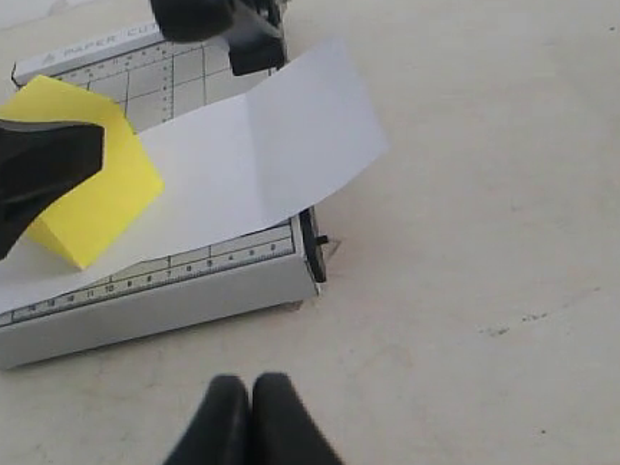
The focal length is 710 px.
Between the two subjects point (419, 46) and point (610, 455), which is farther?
point (419, 46)

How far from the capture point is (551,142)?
368mm

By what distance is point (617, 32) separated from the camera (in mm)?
406

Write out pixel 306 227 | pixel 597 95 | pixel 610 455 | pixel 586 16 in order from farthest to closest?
pixel 586 16
pixel 597 95
pixel 306 227
pixel 610 455

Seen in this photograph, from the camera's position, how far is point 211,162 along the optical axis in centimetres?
36.5

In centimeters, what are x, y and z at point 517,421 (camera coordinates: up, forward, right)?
(-7.3, 28.4, 7.9)

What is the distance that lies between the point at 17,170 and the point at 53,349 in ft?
0.410

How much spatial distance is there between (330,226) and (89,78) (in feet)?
0.644

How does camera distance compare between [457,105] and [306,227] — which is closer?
[306,227]

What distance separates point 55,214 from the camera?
1.032 feet

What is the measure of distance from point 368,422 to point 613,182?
160 mm

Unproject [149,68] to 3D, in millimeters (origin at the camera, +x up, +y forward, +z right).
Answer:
(103, 436, -100)

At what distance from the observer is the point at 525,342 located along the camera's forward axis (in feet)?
0.996

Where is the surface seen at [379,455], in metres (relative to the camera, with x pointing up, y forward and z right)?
(-0.089, 0.287, 0.027)

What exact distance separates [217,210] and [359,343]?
0.093 m

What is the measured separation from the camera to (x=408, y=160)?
1.260 feet

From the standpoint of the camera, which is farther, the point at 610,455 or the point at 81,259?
the point at 81,259

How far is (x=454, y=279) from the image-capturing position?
1.085 feet

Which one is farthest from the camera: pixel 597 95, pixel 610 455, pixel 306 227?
pixel 597 95

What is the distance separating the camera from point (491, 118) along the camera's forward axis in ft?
1.274

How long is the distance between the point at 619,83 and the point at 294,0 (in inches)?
9.09

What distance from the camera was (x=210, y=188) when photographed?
0.353m

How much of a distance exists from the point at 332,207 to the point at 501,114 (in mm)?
103
